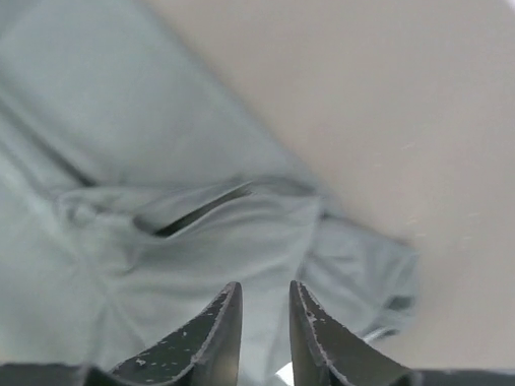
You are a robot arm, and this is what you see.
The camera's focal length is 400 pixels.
Prompt: Would the gripper still be short of the grey cloth near [118, 189] after advancing 0.07 meters in the direction it points?
(1) Yes (2) No
Response: (1)

Prompt: Is the target, the grey cloth near [118, 189], left or right of where the fingers are?
(1) left (2) right
Response: (1)

